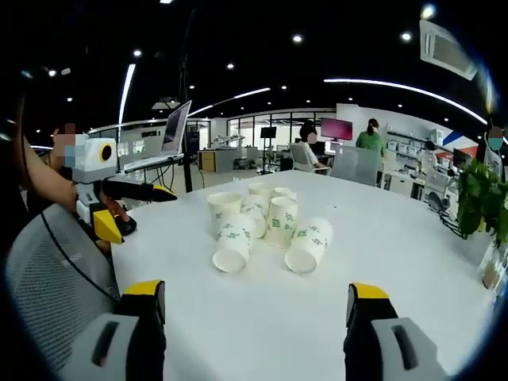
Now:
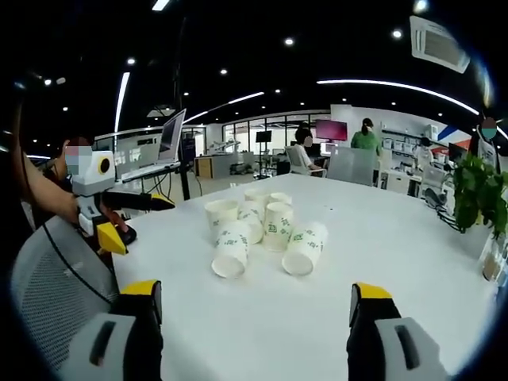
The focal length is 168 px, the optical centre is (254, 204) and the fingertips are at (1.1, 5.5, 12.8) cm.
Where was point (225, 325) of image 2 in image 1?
[225, 322]
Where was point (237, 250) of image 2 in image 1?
[240, 244]
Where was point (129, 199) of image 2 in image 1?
[130, 189]
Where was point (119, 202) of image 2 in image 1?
[120, 191]
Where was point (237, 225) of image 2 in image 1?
[240, 218]
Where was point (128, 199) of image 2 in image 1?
[129, 189]
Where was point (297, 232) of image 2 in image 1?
[301, 228]
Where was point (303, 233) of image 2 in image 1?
[307, 230]
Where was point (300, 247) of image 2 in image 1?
[304, 243]
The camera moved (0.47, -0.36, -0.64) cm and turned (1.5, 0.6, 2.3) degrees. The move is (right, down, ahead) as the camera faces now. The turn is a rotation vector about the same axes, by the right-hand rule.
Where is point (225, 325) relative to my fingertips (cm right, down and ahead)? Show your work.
In image 1: (225, 322)
Lens distortion: too large to triangulate
Depth ≈ 16.6 cm
Right of the camera ≈ -3.6 cm
Down from the camera ≈ 15.1 cm
From the fingertips = (right, down, depth) − fingertips = (-3.6, 15.1, 16.6) − (1.1, 5.5, 12.8) = (-4.7, 9.6, 3.8) cm
Would the fingertips close on that exact spot? no
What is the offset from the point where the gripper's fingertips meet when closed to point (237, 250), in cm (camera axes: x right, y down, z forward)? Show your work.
In image 1: (240, 244)
Lens distortion: small
With the camera's turn undone = (240, 244) rotated by (-1.5, -0.6, -2.3) degrees = (240, 249)
Shift in x = 240 − 237 = 3 px, too small to triangulate
Depth ≈ 24.6 cm
Right of the camera ≈ -2.6 cm
Down from the camera ≈ 6.9 cm
From the fingertips = (right, down, depth) − fingertips = (-2.6, 6.9, 24.6) − (1.1, 5.5, 12.8) = (-3.7, 1.4, 11.8) cm
Would the fingertips close on that exact spot? no
